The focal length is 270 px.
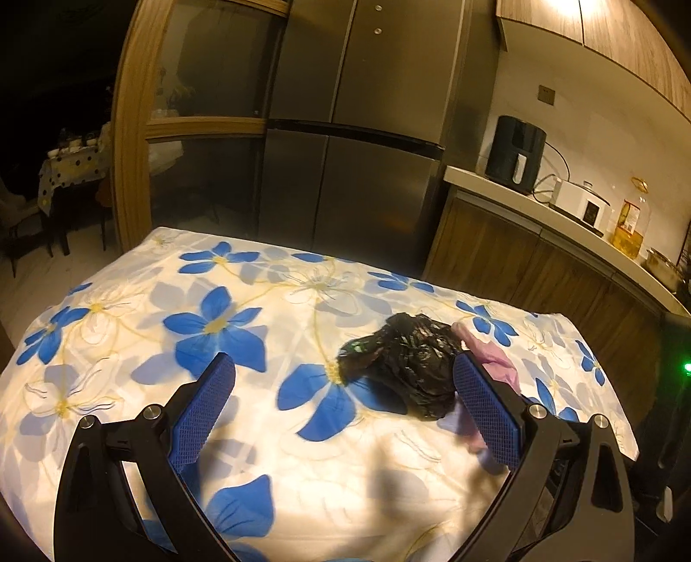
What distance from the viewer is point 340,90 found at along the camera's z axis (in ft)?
2.243

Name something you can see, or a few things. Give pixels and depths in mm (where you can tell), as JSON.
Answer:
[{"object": "white cooker", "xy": [579, 203]}, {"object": "crumpled black plastic bag", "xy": [410, 363], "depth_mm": 161}, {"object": "dark appliance", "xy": [514, 151], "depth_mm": 778}, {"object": "blue-flower cloth", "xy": [173, 329], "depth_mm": 191}, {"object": "purple bag", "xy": [501, 363], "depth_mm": 164}, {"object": "steel fridge", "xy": [354, 143], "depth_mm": 732}]

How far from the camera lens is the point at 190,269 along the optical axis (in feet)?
0.898

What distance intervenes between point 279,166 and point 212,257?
0.771m

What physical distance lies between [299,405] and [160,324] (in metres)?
0.139

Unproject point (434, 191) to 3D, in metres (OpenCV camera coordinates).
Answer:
(0.262, -0.265, 0.711)

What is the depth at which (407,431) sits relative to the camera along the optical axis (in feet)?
0.529

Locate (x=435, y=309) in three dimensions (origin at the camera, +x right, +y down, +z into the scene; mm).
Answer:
(109, 32, 303)

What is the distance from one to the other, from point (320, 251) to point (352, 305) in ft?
2.303

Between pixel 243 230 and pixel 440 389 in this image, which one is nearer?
pixel 440 389

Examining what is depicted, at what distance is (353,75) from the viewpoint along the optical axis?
638 mm

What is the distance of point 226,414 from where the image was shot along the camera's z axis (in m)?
0.146

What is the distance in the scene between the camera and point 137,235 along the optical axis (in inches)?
29.09

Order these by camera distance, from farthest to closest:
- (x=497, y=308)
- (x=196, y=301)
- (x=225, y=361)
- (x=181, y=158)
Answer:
1. (x=181, y=158)
2. (x=497, y=308)
3. (x=196, y=301)
4. (x=225, y=361)

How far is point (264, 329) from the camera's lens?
0.729ft

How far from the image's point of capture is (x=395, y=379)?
16.8 cm

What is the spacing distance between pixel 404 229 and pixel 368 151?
0.254 meters

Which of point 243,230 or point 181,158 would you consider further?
point 243,230
